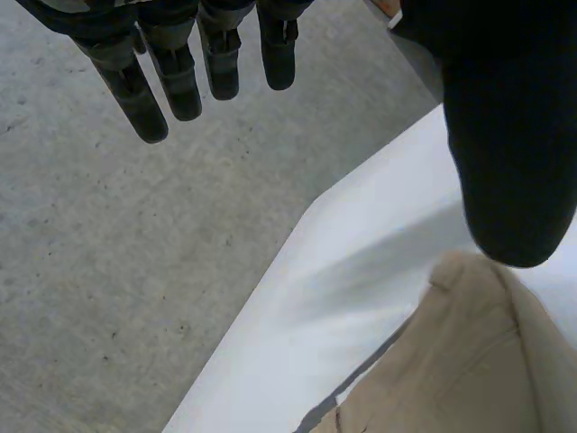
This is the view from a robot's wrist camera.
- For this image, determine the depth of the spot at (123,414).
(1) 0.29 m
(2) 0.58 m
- 2
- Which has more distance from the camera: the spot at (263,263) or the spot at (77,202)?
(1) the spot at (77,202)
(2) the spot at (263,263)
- 2
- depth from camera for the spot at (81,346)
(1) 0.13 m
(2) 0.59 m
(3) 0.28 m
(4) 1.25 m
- 2
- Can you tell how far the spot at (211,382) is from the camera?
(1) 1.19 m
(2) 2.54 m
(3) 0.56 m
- 3
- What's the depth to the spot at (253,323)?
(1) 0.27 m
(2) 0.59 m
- 2
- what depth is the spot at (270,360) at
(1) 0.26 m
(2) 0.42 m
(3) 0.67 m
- 2
